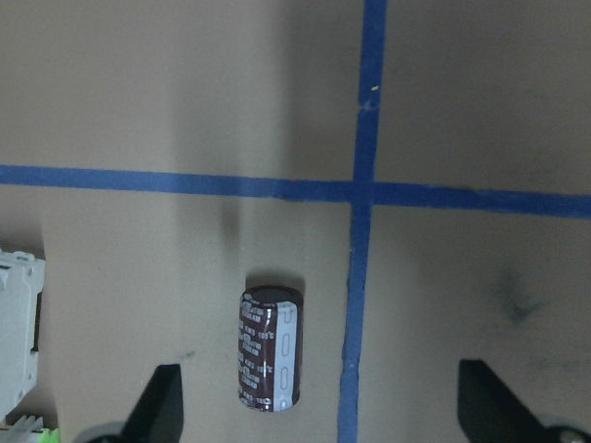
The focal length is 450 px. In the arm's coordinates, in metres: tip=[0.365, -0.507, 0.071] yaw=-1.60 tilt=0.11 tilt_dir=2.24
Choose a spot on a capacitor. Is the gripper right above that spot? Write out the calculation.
Capacitor: pixel (271, 347)
Where the gripper would land: (317, 302)
Error right in the picture ≈ -0.020 m
Error up in the picture ≈ -0.010 m
Picture right, in the arm's axes = (cos(yaw), sin(yaw)) = (cos(-1.60), sin(-1.60)) = (-0.029, -1.000)
Picture up, in the arm's axes = (-sin(yaw), cos(yaw)) = (1.000, -0.029)
Move = error right × picture right + error up × picture up = -0.020 × (-0.029, -1.000) + (-0.010) × (1.000, -0.029) = (-0.009, 0.020) m
New position = tip + move = (0.365, -0.507) + (-0.009, 0.020) = (0.356, -0.487) m
Length of the move = √((-0.009)² + 0.020²) = 0.022 m
Lined up (within 0.02 m)? 0.022 ≥ 0.02, so no
